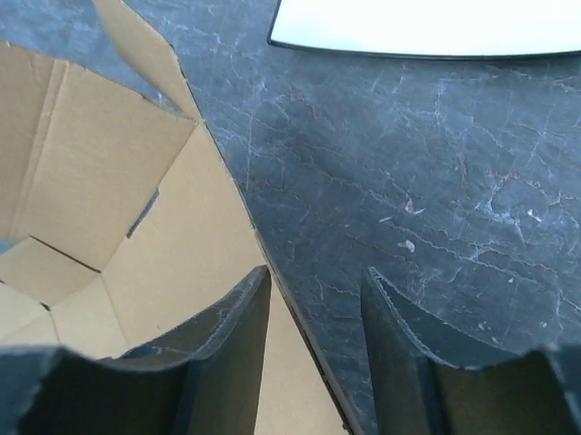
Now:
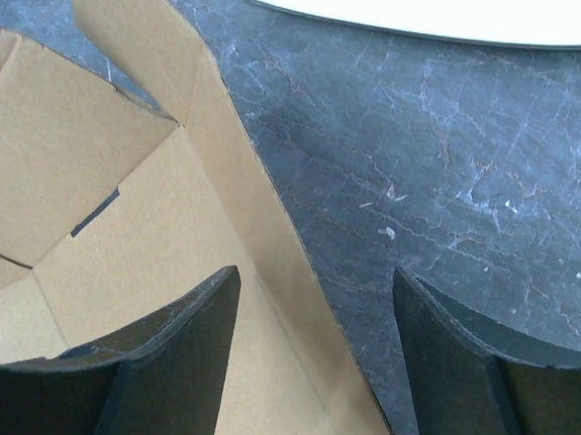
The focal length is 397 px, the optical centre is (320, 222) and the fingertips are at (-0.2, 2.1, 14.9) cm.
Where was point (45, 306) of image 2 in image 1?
[111, 306]
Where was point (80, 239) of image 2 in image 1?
[134, 241]
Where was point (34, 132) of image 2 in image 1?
[88, 143]
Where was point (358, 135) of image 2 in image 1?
[376, 154]
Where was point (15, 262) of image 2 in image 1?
[88, 267]
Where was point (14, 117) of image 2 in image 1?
[71, 131]
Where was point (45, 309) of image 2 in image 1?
[111, 309]
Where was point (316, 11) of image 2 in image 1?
[333, 46]
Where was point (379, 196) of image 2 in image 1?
[398, 210]
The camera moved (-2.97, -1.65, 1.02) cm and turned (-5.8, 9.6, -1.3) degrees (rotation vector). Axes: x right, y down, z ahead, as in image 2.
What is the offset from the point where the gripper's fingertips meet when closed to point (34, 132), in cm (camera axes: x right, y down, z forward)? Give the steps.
In image 1: (88, 143)
Lens distortion: small
Without the rotation = (88, 143) rotated by (5.8, -9.6, 1.3) degrees = (-18, 80)
Parallax in x = -18 − 34 = -52 px
Pixels from centre = -18 − 320 = -338 px
Depth = (focal length × move right − pixels from centre × move ahead) / parallax = (397 × (-2.97) − (-338) × 1.02) / (-52) = (-1179.09 − (-344.76)) / (-52) = -834.33 / (-52) = 16.0 cm
Right of the camera ≈ -11.7 cm
Down from the camera ≈ -3.7 cm
From the fingertips = (right, down, depth) − fingertips = (-11.7, -3.7, 16.0) − (-0.2, 2.1, 14.9) = (-11.5, -5.8, 1.1) cm
Would the fingertips close on that exact spot? no
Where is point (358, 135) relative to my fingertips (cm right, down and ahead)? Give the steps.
In image 1: (376, 154)
Lens distortion: small
Without the rotation = (376, 154) rotated by (5.8, -9.6, 1.3) degrees = (312, 113)
Parallax in x = 312 − 358 = -46 px
Pixels from centre = 312 − 320 = -8 px
Depth = (focal length × move right − pixels from centre × move ahead) / parallax = (397 × (-2.97) − (-8) × 1.02) / (-46) = (-1179.09 − (-8.16)) / (-46) = -1170.93 / (-46) = 25.5 cm
Right of the camera = (x − centre x) × depth / focal length = (358 − 320) × 25.5 / 397 = 2.4 cm
Down from the camera = (y − centre y) × depth / focal length = (135 − 222) × 25.5 / 397 = -5.6 cm
From the fingertips = (right, down, depth) − fingertips = (2.4, -5.6, 25.5) − (-0.2, 2.1, 14.9) = (2.6, -7.7, 10.6) cm
Would the fingertips close on that exact spot? no
